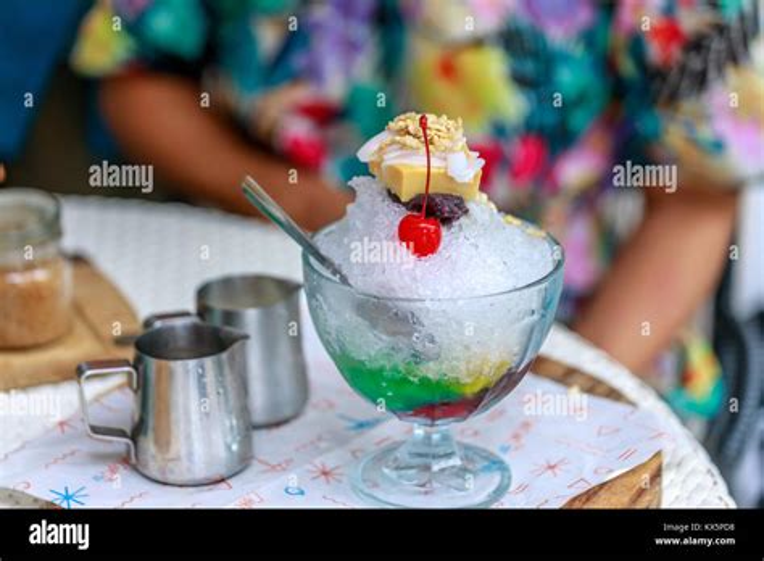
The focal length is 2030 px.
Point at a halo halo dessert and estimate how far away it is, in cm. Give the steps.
Position in the image: (432, 307)
Endpoints: (423, 116), (439, 503)
Apparent size = sqrt((439 - 423)**2 + (503 - 116)**2) = 387 px
Physical size ~ 18.6 cm
Distance = focal length * physical size / apparent size = 2030 * 18.6 / 387 = 97.6 cm
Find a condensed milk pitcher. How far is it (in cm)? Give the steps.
Position in the image: (182, 402)
Endpoints: (166, 315), (197, 484)
Apparent size = sqrt((197 - 166)**2 + (484 - 315)**2) = 172 px
Physical size ~ 8.6 cm
Distance = focal length * physical size / apparent size = 2030 * 8.6 / 172 = 101.5 cm
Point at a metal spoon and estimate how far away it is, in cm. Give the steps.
Position in the image: (365, 307)
Endpoints: (242, 184), (435, 358)
Apparent size = sqrt((435 - 242)**2 + (358 - 184)**2) = 260 px
Physical size ~ 12.3 cm
Distance = focal length * physical size / apparent size = 2030 * 12.3 / 260 = 96.0 cm
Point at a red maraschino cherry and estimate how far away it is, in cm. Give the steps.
Position in the image: (419, 223)
Endpoints: (419, 257), (426, 116)
Apparent size = sqrt((426 - 419)**2 + (257 - 116)**2) = 141 px
Physical size ~ 6.7 cm
Distance = focal length * physical size / apparent size = 2030 * 6.7 / 141 = 96.5 cm
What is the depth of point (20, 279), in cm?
121.0
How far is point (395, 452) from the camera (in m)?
1.057
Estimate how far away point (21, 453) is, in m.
1.062
